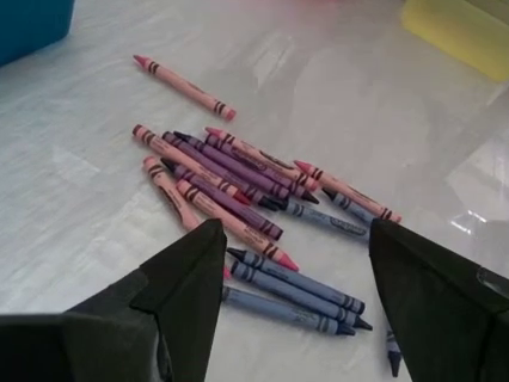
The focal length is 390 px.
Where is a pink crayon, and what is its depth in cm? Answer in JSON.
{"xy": [256, 240], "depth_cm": 22.9}
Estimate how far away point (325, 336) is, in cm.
22.0
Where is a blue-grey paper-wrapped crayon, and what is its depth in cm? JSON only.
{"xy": [235, 297], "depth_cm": 20.7}
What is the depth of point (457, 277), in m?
0.070
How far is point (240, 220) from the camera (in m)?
0.238
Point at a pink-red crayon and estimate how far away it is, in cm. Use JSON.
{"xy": [188, 88], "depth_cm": 29.6}
